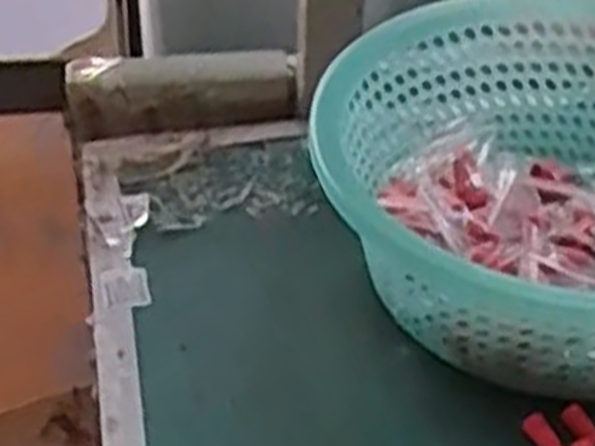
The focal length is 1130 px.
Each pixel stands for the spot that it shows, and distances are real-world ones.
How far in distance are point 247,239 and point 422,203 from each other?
4.58 inches

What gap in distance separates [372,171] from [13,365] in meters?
1.026

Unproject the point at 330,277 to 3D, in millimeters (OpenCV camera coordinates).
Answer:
(18, 31, 638)

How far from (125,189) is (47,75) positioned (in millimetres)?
135

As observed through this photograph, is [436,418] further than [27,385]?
No

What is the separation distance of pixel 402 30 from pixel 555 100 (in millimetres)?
124

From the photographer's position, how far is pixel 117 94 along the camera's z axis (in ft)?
2.536

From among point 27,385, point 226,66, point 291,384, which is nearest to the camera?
point 291,384

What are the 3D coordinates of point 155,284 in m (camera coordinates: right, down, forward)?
(-0.080, 0.035, 0.644)

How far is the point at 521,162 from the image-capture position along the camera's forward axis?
0.731m

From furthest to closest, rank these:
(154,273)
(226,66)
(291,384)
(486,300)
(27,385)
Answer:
(27,385)
(226,66)
(154,273)
(291,384)
(486,300)

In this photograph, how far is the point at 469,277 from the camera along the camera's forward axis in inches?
20.38

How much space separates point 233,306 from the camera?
62.4cm

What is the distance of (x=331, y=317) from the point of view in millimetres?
613

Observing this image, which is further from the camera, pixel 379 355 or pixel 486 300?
pixel 379 355

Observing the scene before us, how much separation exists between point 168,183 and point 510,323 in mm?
265

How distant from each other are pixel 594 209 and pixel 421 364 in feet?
0.459

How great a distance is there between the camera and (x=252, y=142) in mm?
745

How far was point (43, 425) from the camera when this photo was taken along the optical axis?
1.251m

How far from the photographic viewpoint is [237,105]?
791mm

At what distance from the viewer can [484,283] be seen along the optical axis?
51.4 centimetres

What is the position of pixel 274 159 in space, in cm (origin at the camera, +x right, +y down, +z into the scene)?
(-1.5, -4.1, 73.3)

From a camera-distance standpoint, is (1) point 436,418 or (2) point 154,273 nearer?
(1) point 436,418
